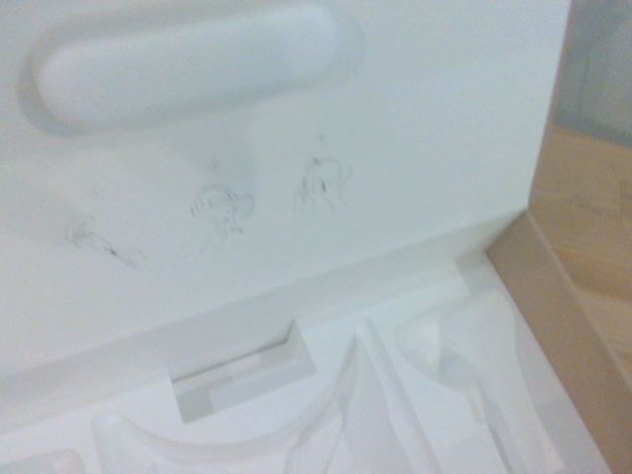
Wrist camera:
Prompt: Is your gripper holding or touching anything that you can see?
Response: No, nothing visible

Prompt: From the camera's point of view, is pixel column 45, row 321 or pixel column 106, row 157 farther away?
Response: Pixel column 45, row 321.

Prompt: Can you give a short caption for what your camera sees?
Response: A blurry view of an open box with a white moulded insert and faint line drawings inside its lid.

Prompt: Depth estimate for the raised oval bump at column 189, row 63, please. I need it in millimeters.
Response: ~243 mm.

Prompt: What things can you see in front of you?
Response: Open box, white moulded insert, faint line drawings, wooden surface

